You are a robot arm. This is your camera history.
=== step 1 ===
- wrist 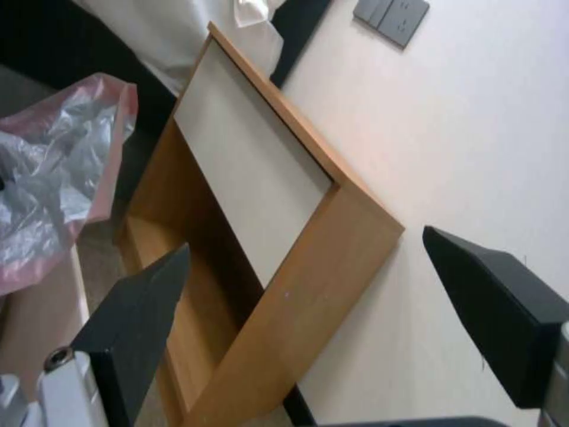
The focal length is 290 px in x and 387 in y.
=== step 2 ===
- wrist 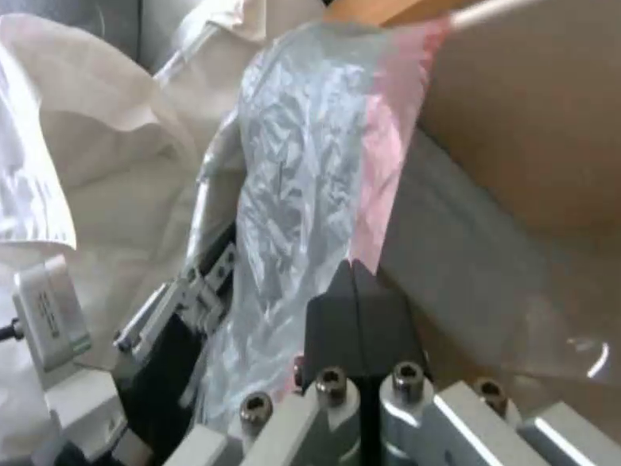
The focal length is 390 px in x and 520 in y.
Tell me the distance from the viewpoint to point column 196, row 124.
0.537 metres
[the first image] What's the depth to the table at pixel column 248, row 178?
0.455 metres
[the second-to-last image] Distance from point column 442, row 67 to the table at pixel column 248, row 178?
0.472 metres
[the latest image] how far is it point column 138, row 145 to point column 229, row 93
0.195 metres
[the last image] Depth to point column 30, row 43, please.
0.351 metres
